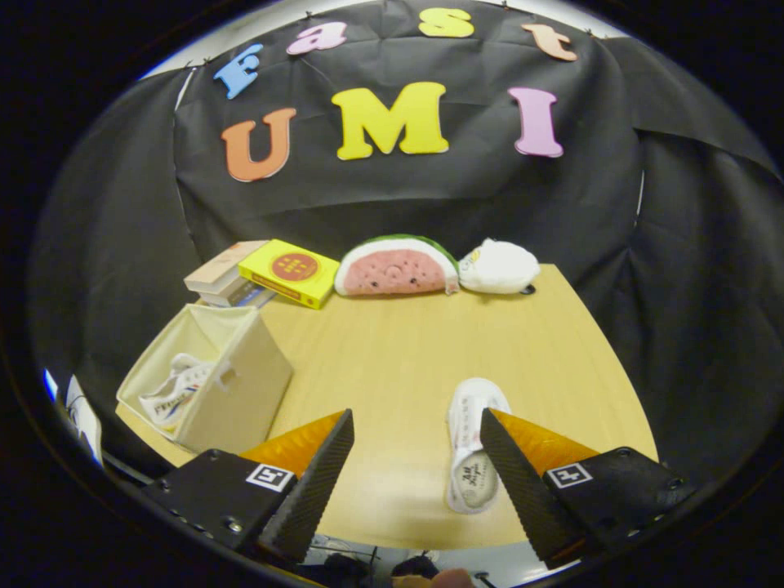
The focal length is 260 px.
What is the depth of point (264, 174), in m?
0.70
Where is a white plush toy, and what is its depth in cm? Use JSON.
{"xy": [498, 266], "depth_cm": 57.8}
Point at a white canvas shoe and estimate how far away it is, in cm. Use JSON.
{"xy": [471, 446], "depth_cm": 22.9}
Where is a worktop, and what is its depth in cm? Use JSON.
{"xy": [399, 351], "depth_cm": 48.4}
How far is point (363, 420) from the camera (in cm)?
34.6
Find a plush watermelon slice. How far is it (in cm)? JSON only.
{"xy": [397, 266], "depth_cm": 59.7}
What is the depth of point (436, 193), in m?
0.78
